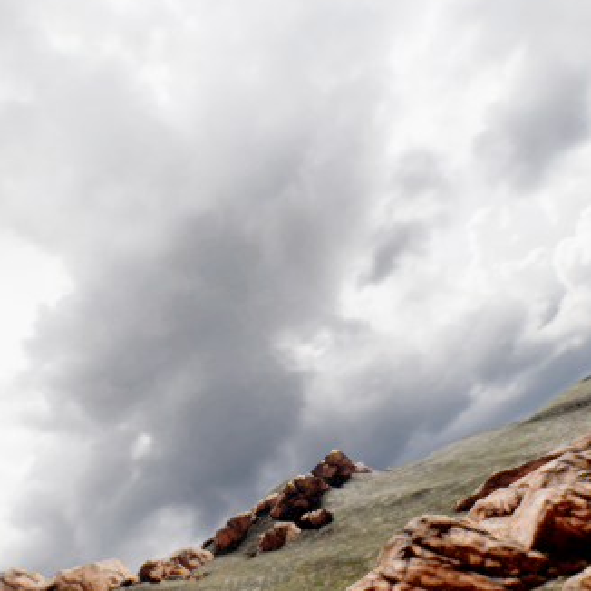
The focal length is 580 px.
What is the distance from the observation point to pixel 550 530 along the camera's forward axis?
45154 mm

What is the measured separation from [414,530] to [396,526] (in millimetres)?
26315

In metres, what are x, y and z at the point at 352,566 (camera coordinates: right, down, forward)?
(6.64, 32.19, 64.71)

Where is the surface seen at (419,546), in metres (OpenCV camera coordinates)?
(10.29, 21.28, 46.32)

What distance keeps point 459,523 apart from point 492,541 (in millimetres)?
3399

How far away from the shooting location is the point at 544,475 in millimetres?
53303

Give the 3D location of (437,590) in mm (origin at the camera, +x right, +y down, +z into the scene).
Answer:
(10866, 22906, 42326)

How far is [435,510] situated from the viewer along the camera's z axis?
75.1m

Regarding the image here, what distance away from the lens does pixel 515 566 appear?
4337 centimetres

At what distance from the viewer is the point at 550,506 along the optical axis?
46.6 metres

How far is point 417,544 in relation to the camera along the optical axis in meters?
46.5

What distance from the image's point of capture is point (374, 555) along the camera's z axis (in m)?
65.5

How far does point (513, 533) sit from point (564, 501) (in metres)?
5.68

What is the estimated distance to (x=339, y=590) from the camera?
193ft

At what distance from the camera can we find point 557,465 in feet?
176
